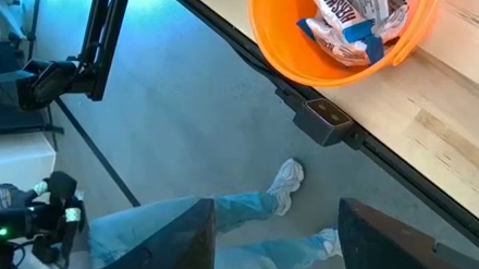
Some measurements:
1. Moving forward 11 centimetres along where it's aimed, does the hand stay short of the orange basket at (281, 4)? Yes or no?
yes
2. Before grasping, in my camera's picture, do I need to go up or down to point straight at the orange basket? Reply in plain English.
Up, in the camera frame.
